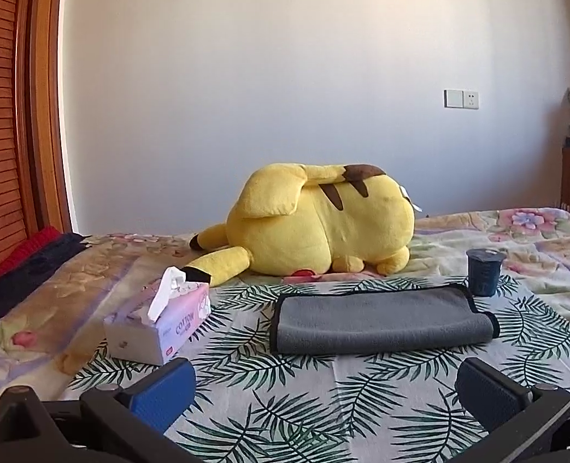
From where the picture was taken, the point at x=189, y=39 is about 165cm away.
Relative to the camera, the point at x=390, y=100 sits at a depth of 169cm.
The picture puts the point at x=551, y=36 at a depth of 153cm.
The z-distance from the camera to the point at x=470, y=224 is 103cm.
Of the point at x=45, y=392 and the point at x=131, y=147, the one in front from the camera's view is the point at x=45, y=392.
The z-distance from the camera to the point at x=530, y=96 is 162cm.
A string stretched from the point at x=530, y=96 to the point at x=131, y=147 would measure 190cm.
